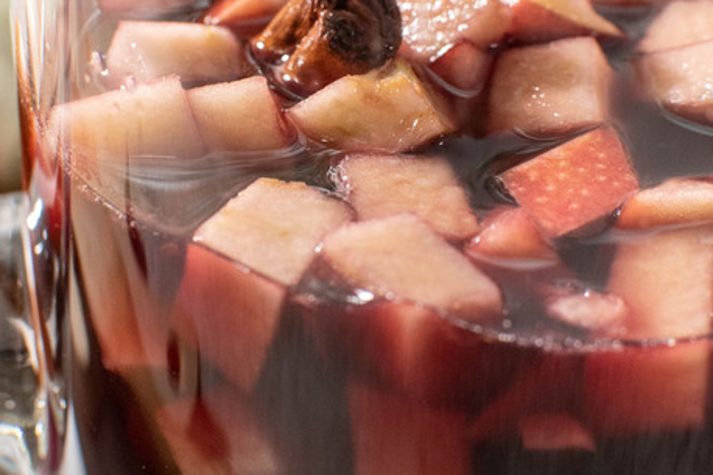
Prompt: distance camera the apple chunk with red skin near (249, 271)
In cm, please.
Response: 23.1 cm

